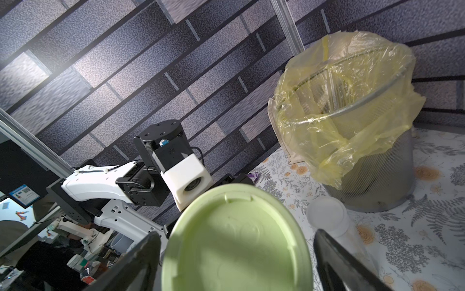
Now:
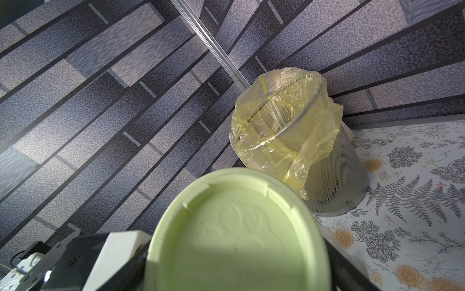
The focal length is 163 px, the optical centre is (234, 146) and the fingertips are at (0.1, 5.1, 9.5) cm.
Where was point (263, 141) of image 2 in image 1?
[312, 118]
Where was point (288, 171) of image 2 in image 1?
[330, 156]
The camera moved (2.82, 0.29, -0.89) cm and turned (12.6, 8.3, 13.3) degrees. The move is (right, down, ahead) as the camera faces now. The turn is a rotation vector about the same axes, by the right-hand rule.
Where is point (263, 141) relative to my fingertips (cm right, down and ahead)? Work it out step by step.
Match in image 1: (312, 118)
Lens distortion: small
Without the rotation = (312, 118) rotated by (-12.6, -8.3, -13.3) degrees = (280, 141)
Shift in x = 280 - 263 = 17 px
Pixels from centre = 280 - 234 = 46 px
Depth = (focal length * move right - pixels from centre * move ahead) / shift = (163 * 2.82 - 46 * (-0.89)) / 17 = (459.66 - (-40.94)) / 17 = 500.6 / 17 = 29.4 cm
Right of the camera = (x - centre x) * depth / focal length = (263 - 234) * 29.4 / 163 = 5.2 cm
Down from the camera = (y - centre y) * depth / focal length = (141 - 146) * 29.4 / 163 = -0.9 cm
From the fingertips = (right, down, depth) - fingertips = (5.2, -0.9, 29.4) - (0.1, 5.1, 9.5) = (5.1, -6.0, 19.9) cm
Between the fingers? no
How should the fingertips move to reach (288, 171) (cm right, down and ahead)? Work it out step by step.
Match in image 1: (330, 156)
Lens distortion: small
Without the rotation = (330, 156) rotated by (-12.6, -8.3, -13.3) degrees = (306, 172)
Shift in x = 306 - 288 = 18 px
Pixels from centre = 306 - 234 = 72 px
Depth = (focal length * move right - pixels from centre * move ahead) / shift = (163 * 2.82 - 72 * (-0.89)) / 18 = (459.66 - (-64.08)) / 18 = 523.74 / 18 = 29.1 cm
Right of the camera ≈ 9.6 cm
Down from the camera ≈ 4.1 cm
From the fingertips = (right, down, depth) - fingertips = (9.6, 4.1, 29.1) - (0.1, 5.1, 9.5) = (9.5, -1.0, 19.6) cm
Between the fingers? no
